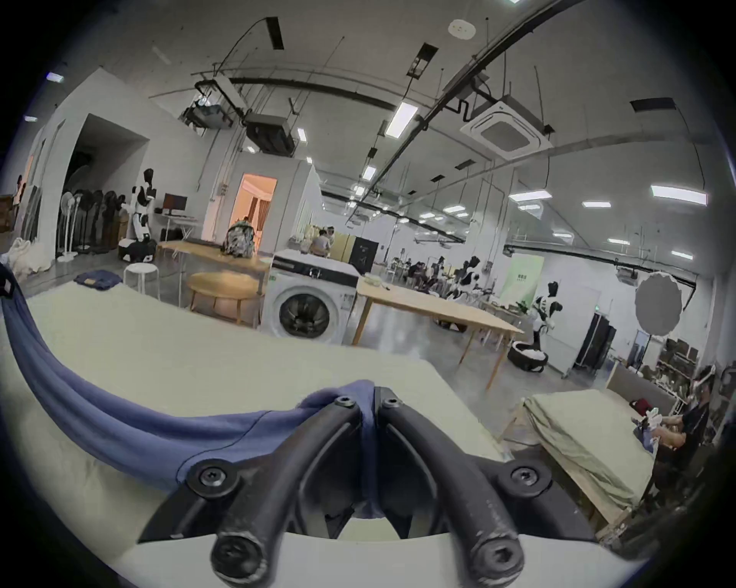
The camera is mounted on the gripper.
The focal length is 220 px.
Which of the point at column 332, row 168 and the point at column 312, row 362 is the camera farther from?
The point at column 332, row 168
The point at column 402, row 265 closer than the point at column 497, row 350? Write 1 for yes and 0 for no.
0
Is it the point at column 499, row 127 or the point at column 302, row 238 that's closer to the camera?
The point at column 499, row 127
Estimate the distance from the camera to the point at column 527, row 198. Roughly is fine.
About 3.9 m
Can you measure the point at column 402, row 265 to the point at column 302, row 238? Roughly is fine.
About 3.8 m
